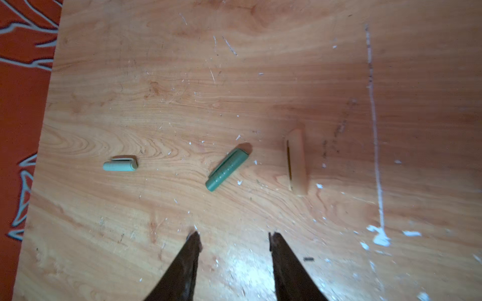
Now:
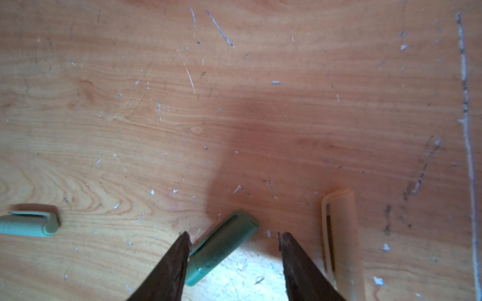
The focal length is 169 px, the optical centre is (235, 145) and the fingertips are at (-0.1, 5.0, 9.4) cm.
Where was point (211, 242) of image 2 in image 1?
[222, 166]
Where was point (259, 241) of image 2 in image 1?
[250, 167]
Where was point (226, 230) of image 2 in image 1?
[230, 159]
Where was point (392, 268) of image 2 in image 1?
[327, 177]
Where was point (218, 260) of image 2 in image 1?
[226, 175]
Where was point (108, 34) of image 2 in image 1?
[167, 54]
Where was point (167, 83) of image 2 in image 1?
[199, 79]
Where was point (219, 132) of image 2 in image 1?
[228, 105]
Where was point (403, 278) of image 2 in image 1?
[334, 183]
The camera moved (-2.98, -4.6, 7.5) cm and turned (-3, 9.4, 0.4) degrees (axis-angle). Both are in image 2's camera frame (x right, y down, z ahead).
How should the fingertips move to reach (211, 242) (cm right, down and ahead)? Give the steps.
In image 1: (222, 166)
Lens distortion: small
Corrected for the turn = (222, 166) rotated by (3, -9.4, -0.4) degrees = (194, 158)
Shift in y = 158 − 242 = -84 px
Pixels from centre = 158 − 145 = 13 px
Depth = (focal length × move down − pixels from centre × move ahead) / shift = (169 × (-4.6) − 13 × 7.5) / (-84) = (-777.4 − 97.5) / (-84) = -874.9 / (-84) = 10.4 cm
Right of the camera ≈ -1.5 cm
Down from the camera ≈ 5.6 cm
From the fingertips = (right, down, depth) − fingertips = (-1.5, 5.6, 10.4) − (-0.1, 5.0, 9.4) = (-1.4, 0.6, 1.0) cm
Would closing now pinch that exact spot? maybe
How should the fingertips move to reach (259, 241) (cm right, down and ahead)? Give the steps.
In image 1: (250, 167)
Lens distortion: small
Corrected for the turn = (250, 167) rotated by (3, -9.4, -0.4) degrees = (222, 158)
Shift in y = 158 − 241 = -83 px
Pixels from centre = 158 − 145 = 13 px
Depth = (focal length × move down − pixels from centre × move ahead) / shift = (169 × (-4.6) − 13 × 7.5) / (-83) = (-777.4 − 97.5) / (-83) = -874.9 / (-83) = 10.5 cm
Right of the camera ≈ 1.5 cm
Down from the camera ≈ 5.6 cm
From the fingertips = (right, down, depth) − fingertips = (1.5, 5.6, 10.5) − (-0.1, 5.0, 9.4) = (1.6, 0.6, 1.1) cm
Would closing now pinch that exact spot? maybe
